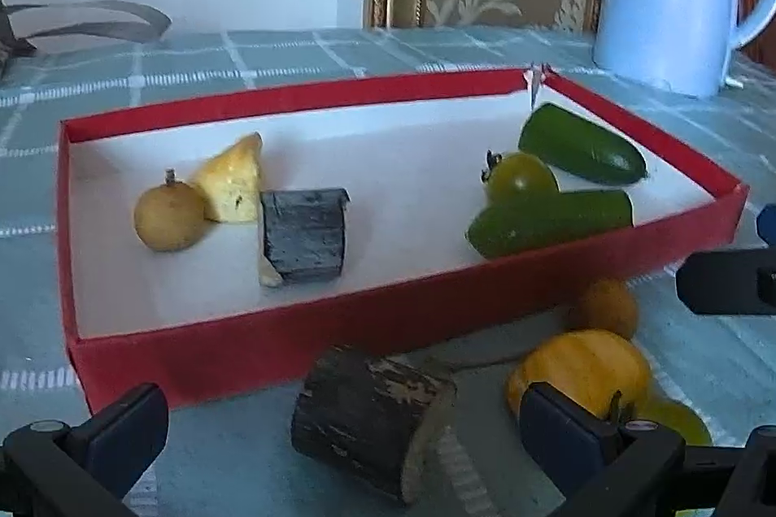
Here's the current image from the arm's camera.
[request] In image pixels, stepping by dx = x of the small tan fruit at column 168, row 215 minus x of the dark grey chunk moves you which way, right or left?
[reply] left
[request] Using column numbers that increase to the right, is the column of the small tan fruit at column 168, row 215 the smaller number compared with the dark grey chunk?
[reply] yes
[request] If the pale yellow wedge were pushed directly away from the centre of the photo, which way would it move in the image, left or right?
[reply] left
